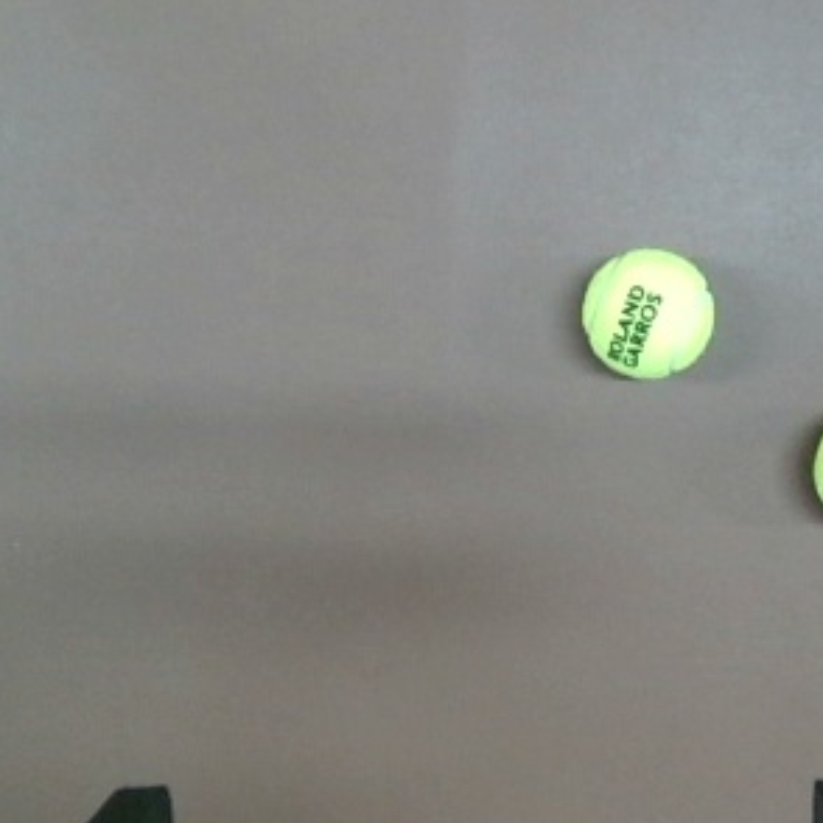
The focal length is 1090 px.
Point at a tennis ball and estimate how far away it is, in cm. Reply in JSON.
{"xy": [650, 306], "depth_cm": 54.2}
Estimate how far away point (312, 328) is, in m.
0.611
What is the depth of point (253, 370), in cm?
61.5
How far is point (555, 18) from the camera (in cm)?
58.5
